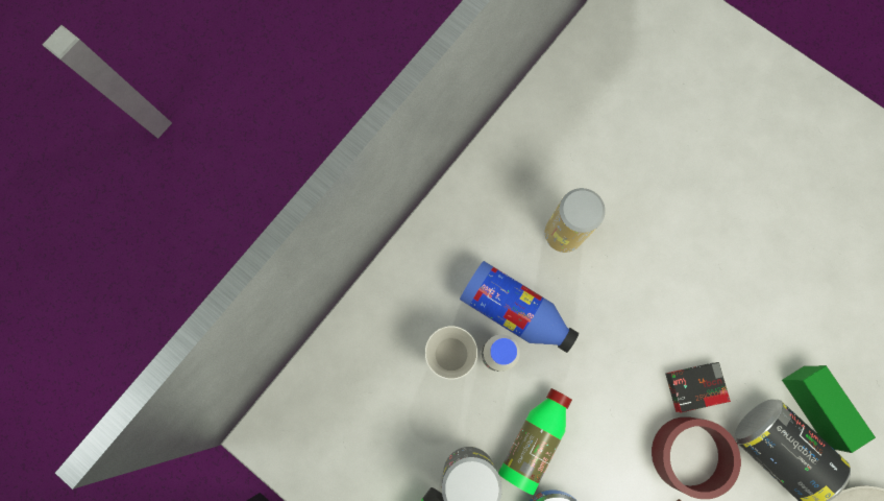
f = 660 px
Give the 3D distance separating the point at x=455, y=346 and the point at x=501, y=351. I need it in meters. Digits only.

0.122

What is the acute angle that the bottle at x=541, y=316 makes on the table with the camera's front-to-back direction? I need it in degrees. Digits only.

53

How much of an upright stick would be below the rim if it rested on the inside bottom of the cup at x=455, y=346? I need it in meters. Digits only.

0.068

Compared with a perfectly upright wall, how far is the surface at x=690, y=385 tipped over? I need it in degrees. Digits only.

90

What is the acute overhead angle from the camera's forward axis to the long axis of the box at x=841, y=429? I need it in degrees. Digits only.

26

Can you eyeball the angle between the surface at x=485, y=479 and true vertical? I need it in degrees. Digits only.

90

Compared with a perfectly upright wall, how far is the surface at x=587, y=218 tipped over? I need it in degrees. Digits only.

90

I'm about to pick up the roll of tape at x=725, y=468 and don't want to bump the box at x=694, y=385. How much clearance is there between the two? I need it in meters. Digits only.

0.007

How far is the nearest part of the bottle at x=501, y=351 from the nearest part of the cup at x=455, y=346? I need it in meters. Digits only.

0.007

